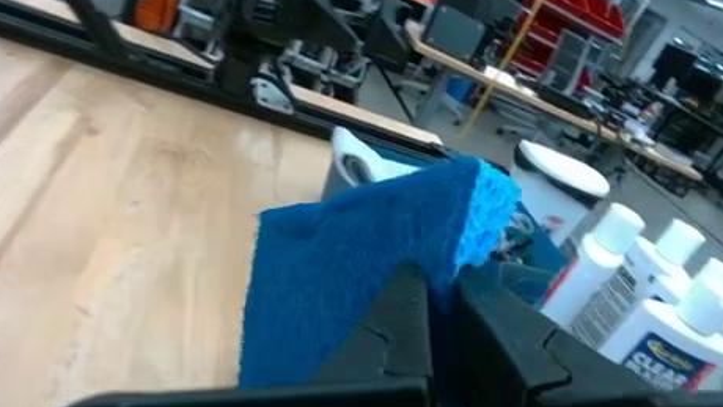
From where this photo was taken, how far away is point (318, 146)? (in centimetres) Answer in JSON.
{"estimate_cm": 69.5}
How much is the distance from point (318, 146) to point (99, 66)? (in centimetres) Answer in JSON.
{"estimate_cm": 27.7}
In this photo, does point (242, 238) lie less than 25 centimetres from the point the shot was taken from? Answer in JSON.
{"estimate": false}
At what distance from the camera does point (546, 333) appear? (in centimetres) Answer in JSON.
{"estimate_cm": 7.1}
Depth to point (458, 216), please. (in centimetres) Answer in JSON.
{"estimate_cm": 9.9}
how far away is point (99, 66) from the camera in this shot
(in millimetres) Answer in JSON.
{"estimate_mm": 626}
